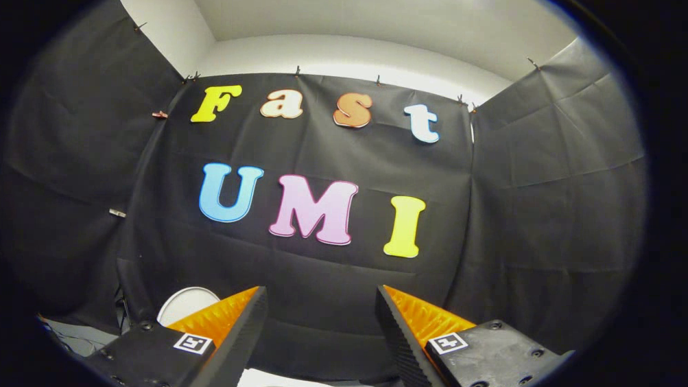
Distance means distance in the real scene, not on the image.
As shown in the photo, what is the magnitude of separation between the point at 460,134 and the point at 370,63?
49.94 inches

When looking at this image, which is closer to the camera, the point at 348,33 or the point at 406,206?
the point at 406,206

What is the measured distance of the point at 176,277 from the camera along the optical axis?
2.778 ft

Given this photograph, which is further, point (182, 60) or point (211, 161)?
point (182, 60)

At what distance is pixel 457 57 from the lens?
6.060 feet

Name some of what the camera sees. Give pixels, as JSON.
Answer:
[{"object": "rounded white panel", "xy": [187, 303]}]

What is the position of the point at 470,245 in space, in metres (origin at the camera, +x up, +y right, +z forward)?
(-0.269, 0.591, 0.870)

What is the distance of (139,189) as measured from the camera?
840 mm

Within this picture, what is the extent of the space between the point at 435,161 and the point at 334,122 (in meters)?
0.57

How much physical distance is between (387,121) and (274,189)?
715mm

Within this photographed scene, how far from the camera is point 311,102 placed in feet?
3.75

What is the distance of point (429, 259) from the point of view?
922mm

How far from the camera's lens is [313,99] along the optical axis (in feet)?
3.77

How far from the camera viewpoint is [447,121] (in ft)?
3.67

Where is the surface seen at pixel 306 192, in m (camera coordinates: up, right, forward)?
(0.005, -0.168, 0.997)

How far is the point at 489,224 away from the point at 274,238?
973mm

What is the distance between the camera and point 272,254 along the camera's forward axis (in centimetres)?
92.7

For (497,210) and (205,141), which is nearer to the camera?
(497,210)
